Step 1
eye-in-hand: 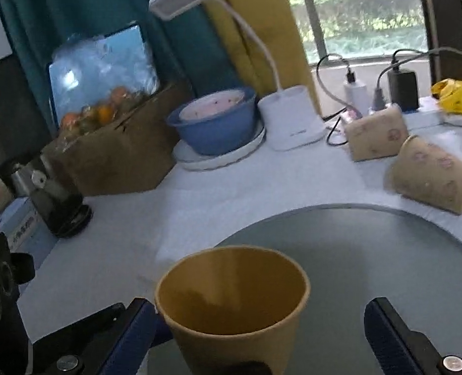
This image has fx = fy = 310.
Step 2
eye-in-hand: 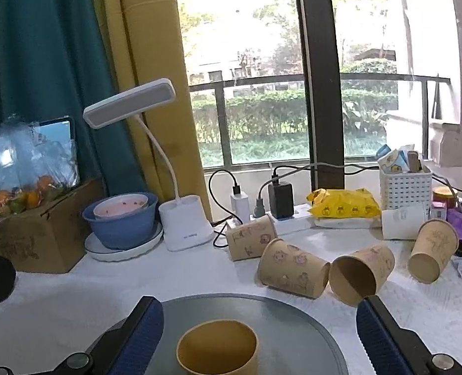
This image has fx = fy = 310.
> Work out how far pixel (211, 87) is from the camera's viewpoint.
2075 mm
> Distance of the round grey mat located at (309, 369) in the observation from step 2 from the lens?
272 mm
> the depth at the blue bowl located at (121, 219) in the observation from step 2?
550 mm
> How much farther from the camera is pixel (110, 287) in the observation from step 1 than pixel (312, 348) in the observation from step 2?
51 mm
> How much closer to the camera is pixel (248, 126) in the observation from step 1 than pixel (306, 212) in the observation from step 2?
103 mm
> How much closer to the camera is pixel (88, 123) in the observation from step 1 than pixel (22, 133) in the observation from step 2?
87 mm
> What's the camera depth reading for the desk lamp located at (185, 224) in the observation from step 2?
625 mm
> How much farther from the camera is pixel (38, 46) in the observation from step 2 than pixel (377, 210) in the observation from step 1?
264 mm
